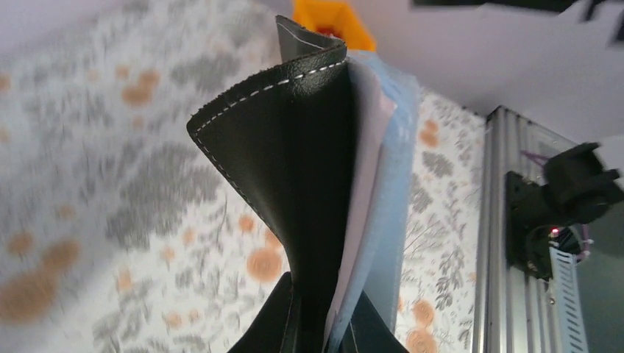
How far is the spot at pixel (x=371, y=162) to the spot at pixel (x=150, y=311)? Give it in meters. The distance is about 0.325 m.
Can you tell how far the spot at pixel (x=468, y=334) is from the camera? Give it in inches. Depth: 15.2 in.
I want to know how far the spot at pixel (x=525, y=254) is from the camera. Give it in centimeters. It's about 46.8 cm away.
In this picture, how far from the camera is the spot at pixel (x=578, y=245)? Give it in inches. Looks like 20.5 in.
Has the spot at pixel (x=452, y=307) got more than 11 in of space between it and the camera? Yes.
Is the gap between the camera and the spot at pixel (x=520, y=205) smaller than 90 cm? Yes.
